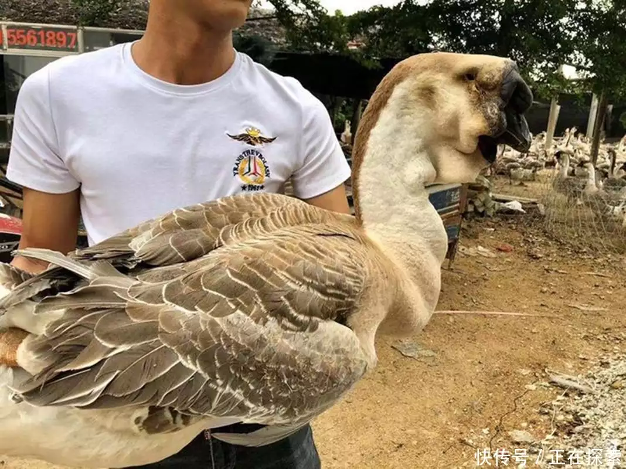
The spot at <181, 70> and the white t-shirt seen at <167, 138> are 0.10 m apart.
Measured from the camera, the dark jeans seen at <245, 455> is 1.37 m away.
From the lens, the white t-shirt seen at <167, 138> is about 1.31 m away.
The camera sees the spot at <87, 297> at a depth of 1.12 m.
